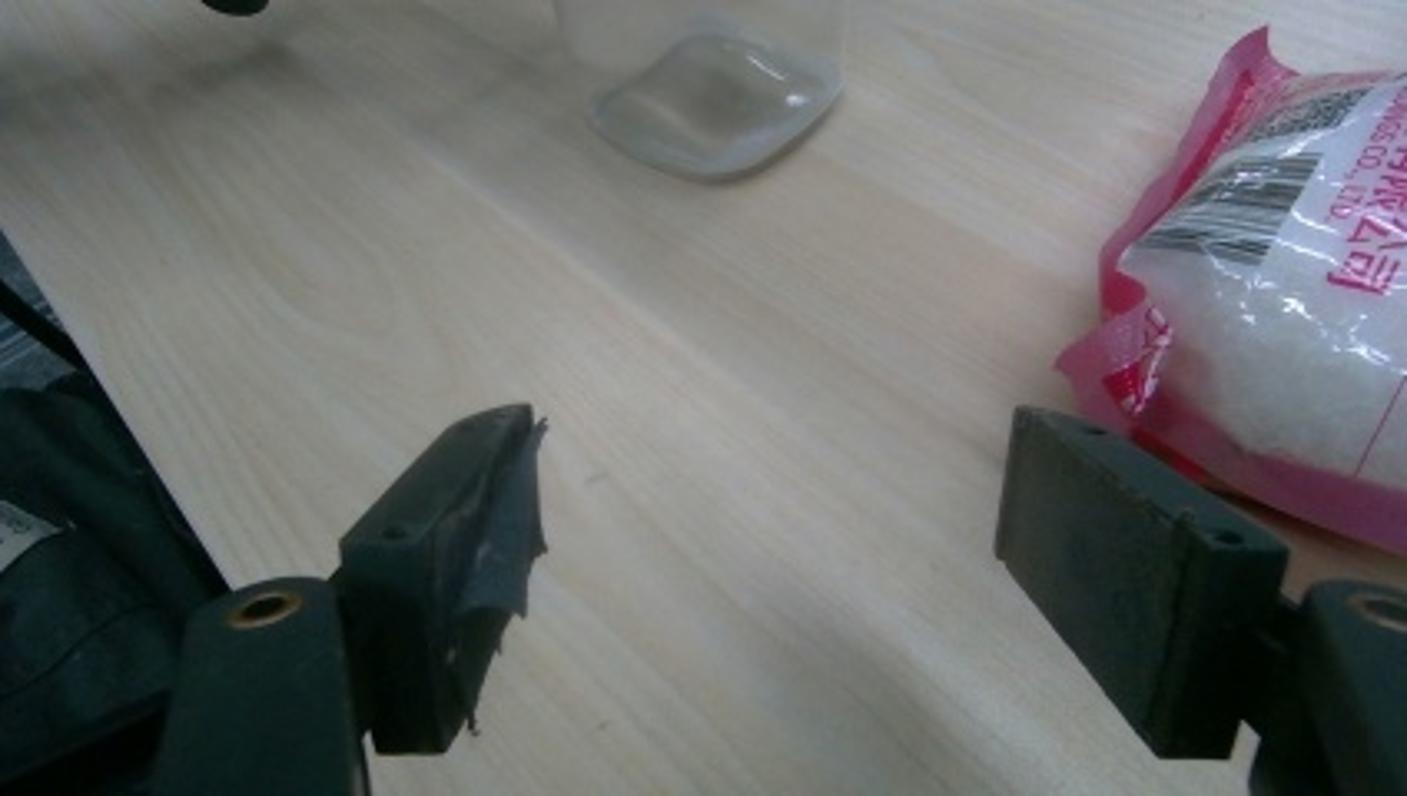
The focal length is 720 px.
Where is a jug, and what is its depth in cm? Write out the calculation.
Position in the image: (711, 74)
Endpoints: (585, 89), (841, 89)
Apparent span = 841 - 585 = 256 px
Actual span: about 8.7 cm
Depth = focal length * actual span / apparent span = 720 * 8.7 / 256 = 24.5 cm
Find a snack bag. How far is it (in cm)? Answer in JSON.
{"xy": [1239, 366], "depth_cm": 12.5}
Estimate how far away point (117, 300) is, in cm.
21.3
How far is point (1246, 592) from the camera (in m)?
0.065
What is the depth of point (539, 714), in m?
0.139
